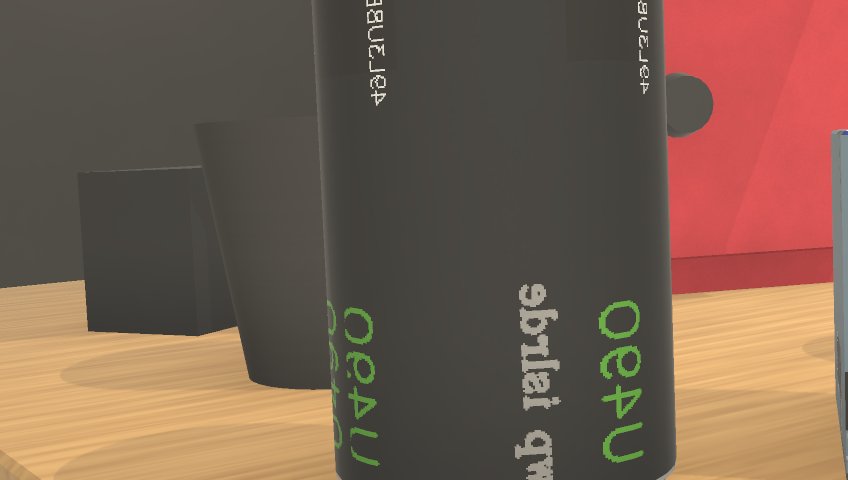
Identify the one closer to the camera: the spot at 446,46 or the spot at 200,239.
the spot at 446,46
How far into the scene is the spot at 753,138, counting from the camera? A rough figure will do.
547 millimetres
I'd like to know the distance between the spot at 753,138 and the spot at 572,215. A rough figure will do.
345 millimetres
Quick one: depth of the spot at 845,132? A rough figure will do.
245 millimetres
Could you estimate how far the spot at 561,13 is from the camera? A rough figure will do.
224 millimetres
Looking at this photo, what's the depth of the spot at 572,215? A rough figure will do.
227 millimetres
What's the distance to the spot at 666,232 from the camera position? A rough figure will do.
248 millimetres
